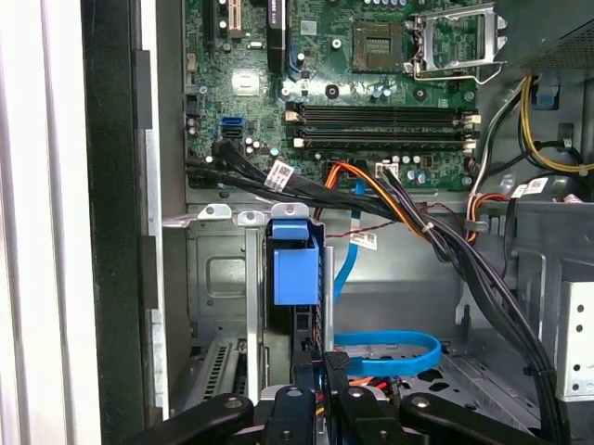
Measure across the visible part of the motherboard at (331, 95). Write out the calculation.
Real size ≈ 24.3 cm
Endpoints: (185, 95), (475, 95)
Size in the image = 475 - 185 = 290 px
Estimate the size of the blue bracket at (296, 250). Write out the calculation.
Real size ≈ 4.0 cm
Endpoints: (296, 220), (296, 304)
Size in the image = 304 - 220 = 84 px
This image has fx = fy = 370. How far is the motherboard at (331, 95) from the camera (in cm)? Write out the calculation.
Depth = focal length * real size / size in the image = 370 * 24.3 / 290 = 31.0 cm
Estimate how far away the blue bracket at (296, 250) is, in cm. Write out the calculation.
Depth = focal length * real size / size in the image = 370 * 4.0 / 84 = 17.6 cm
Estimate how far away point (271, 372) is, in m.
0.18
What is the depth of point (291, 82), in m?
0.30
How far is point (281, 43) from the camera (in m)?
0.23
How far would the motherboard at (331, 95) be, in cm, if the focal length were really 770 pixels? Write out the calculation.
Depth = focal length * real size / size in the image = 770 * 24.3 / 290 = 64.5 cm
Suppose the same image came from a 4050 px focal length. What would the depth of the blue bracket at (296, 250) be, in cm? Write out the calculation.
Depth = focal length * real size / size in the image = 4050 * 4.0 / 84 = 192.9 cm
